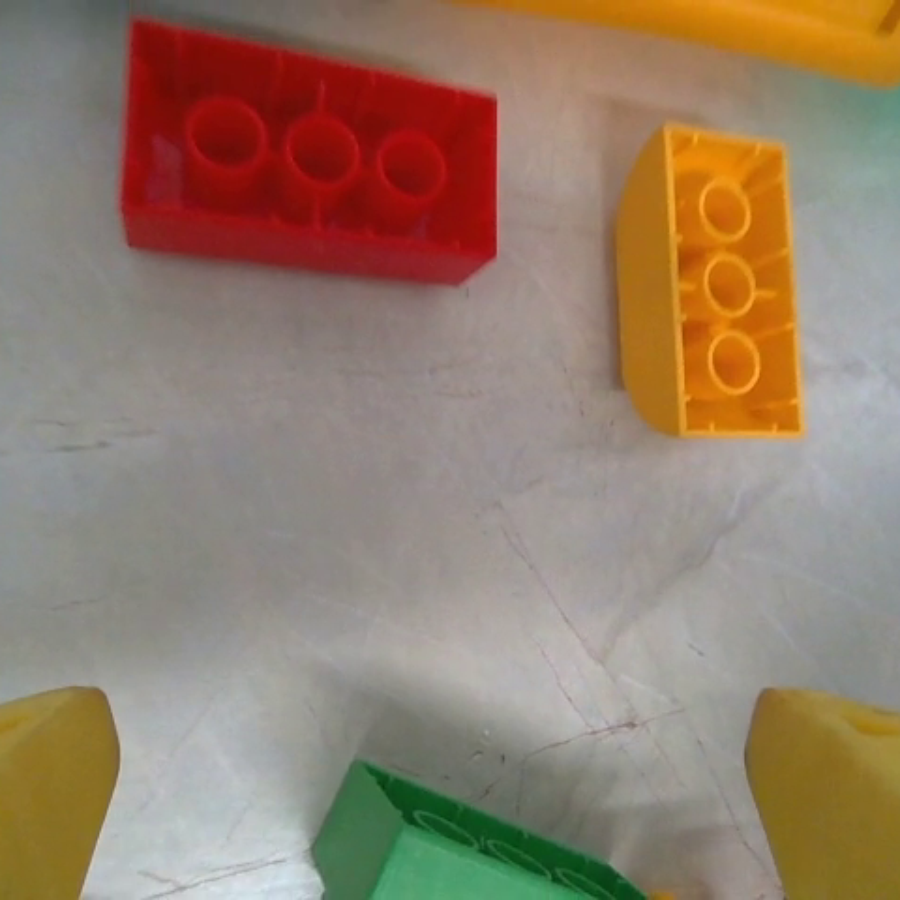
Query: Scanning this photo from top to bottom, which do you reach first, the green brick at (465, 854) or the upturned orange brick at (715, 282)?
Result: the upturned orange brick
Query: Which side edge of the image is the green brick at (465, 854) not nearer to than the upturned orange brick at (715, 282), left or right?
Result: right
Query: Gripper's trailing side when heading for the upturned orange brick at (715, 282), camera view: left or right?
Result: left
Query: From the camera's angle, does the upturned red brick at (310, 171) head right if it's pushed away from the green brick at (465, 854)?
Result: no
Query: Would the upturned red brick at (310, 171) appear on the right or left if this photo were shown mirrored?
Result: right
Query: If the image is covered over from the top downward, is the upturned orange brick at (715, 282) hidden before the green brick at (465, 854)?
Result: yes
